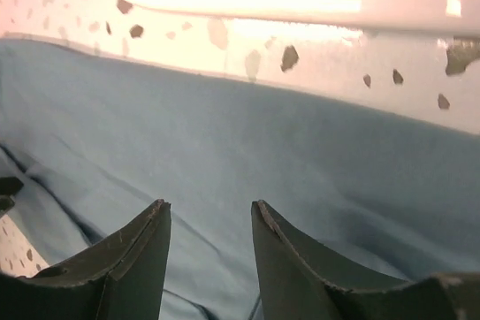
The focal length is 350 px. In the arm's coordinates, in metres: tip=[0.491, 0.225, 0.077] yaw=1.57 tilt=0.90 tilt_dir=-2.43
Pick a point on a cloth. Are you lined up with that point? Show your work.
Cloth: at (102, 136)
Spot straight below the gripper: (274, 177)
Gap right in the picture ≈ -0.157 m
Gap up in the picture ≈ 0.008 m
Picture right, in the arm's axes = (cos(yaw), sin(yaw)) = (cos(1.57), sin(1.57)) = (0.001, 1.000)
Picture up, in the arm's axes = (-sin(yaw), cos(yaw)) = (-1.000, 0.001)
Move = gap right × picture right + gap up × picture up = -0.157 × (0.001, 1.000) + 0.008 × (-1.000, 0.001) = (-0.008, -0.157) m
Goal = tip + move = (0.491, 0.225) + (-0.008, -0.157) = (0.483, 0.068) m
Length of the move = √((-0.008)² + (-0.157)²) = 0.157 m
Lined up (within 0.02 m)? 0.157 ≥ 0.02, so no
